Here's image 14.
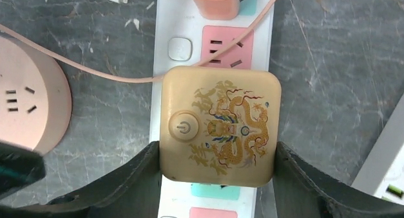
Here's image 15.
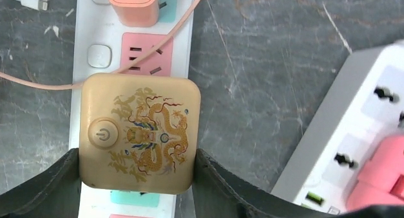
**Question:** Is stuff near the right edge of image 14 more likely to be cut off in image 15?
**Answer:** no

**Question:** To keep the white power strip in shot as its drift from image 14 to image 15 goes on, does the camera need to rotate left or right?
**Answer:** left

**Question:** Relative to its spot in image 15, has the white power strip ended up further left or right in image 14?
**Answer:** right

